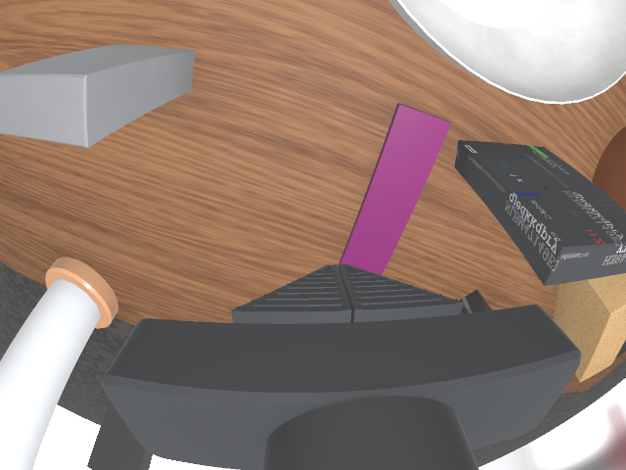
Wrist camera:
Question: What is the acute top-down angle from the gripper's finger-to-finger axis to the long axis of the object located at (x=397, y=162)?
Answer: Around 76°.

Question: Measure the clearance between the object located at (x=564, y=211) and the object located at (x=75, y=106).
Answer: Around 16cm.

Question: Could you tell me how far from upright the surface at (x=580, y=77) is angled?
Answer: Around 15°.

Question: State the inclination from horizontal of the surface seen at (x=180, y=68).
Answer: Around 90°.

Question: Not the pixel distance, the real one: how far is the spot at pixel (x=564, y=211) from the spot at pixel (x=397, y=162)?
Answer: Around 10cm.

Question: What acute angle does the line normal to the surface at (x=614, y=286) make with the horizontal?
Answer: Around 0°.

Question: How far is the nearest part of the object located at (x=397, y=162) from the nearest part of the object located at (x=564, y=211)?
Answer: Around 1cm.

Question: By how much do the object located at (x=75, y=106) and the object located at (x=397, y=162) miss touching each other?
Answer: Around 12cm.

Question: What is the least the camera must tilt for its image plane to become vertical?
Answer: Around 54°.

